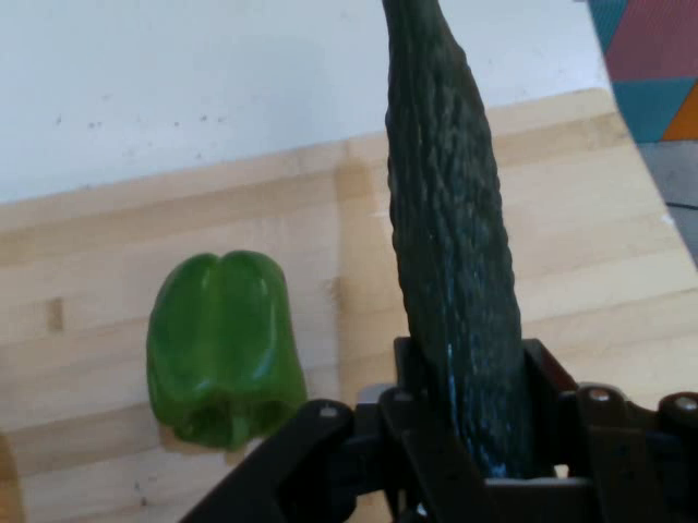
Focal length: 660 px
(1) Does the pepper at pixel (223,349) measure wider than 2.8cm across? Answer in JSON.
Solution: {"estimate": true}
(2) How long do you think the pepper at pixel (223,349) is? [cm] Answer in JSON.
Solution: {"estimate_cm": 9.0}
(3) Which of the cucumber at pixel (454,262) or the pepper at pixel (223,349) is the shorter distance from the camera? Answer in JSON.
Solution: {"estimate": "cucumber"}
